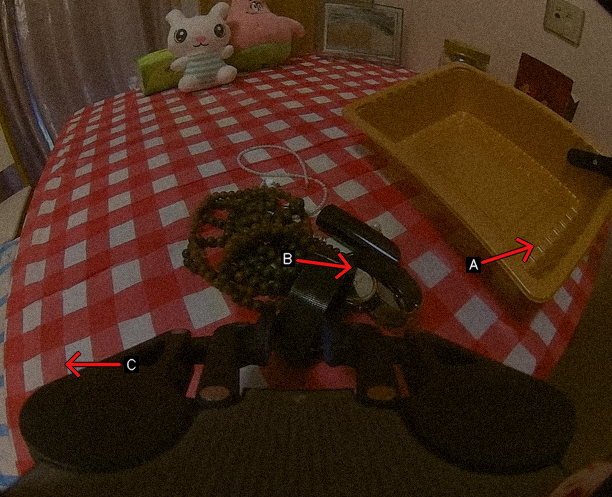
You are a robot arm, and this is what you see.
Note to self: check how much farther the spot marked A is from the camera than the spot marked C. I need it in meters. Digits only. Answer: 0.057
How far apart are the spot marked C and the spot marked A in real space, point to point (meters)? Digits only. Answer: 0.391
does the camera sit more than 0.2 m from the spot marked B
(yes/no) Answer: no
